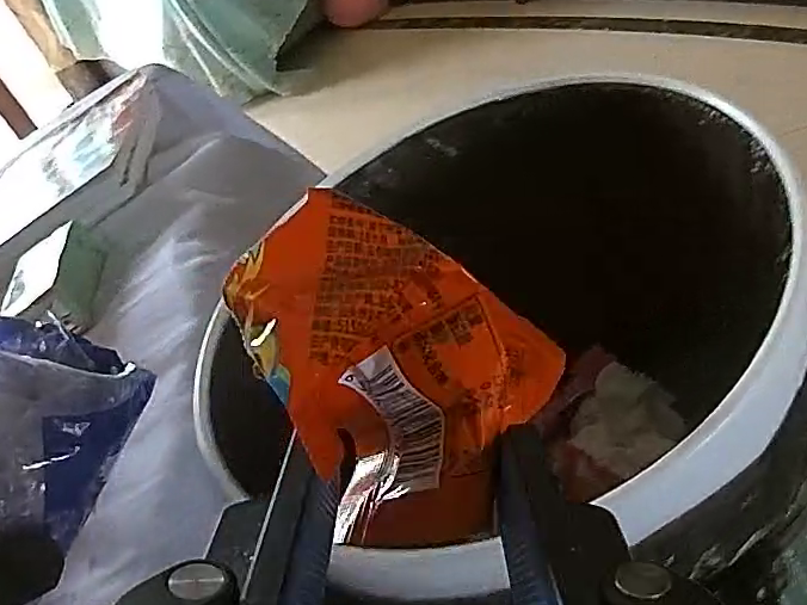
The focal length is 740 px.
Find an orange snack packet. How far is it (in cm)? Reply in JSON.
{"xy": [377, 340], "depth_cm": 11.2}
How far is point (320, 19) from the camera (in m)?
1.806
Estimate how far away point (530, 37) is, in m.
1.354
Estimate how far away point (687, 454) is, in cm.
13.7
